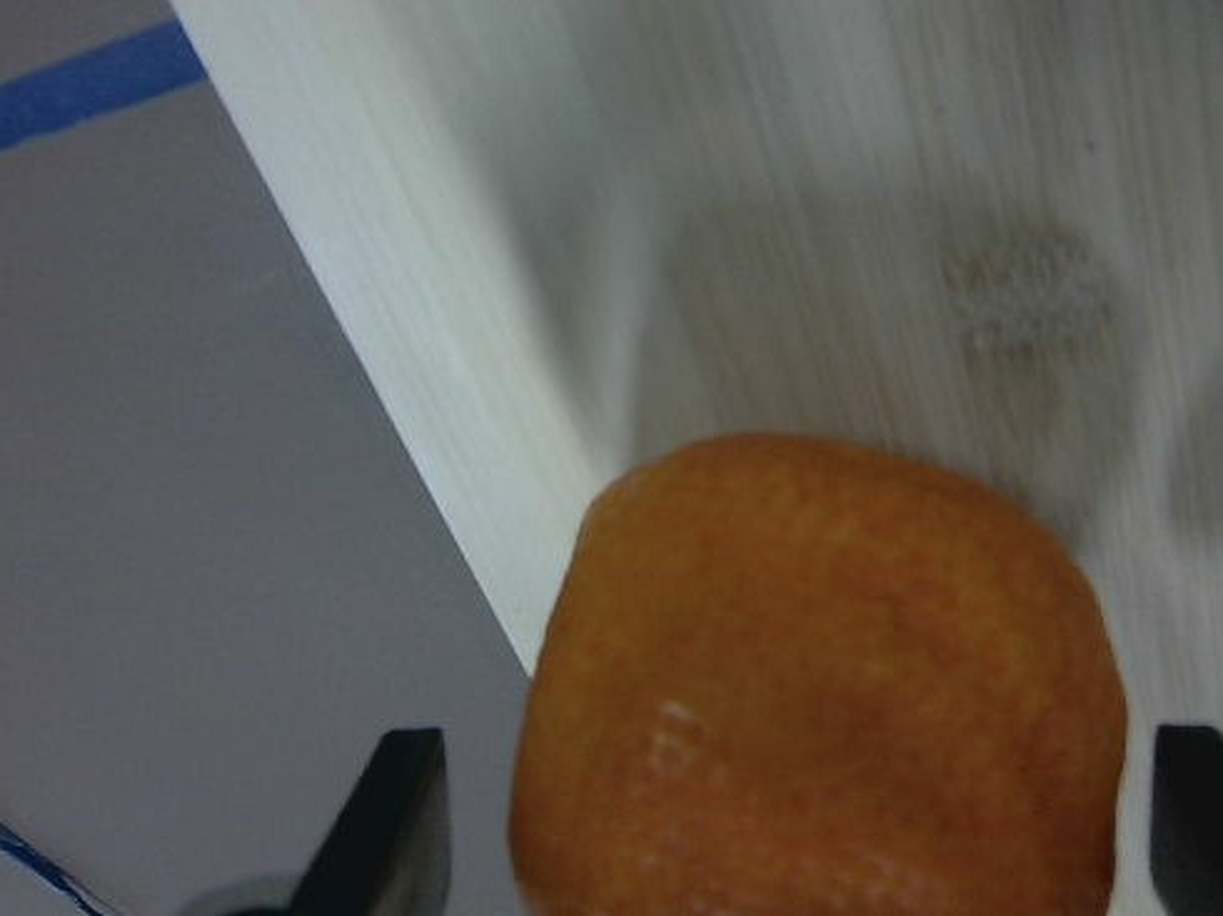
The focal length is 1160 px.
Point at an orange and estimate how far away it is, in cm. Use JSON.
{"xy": [817, 722], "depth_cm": 11.5}
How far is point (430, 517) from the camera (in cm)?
21.5
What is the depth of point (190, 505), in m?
0.229
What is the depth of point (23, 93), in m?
0.183
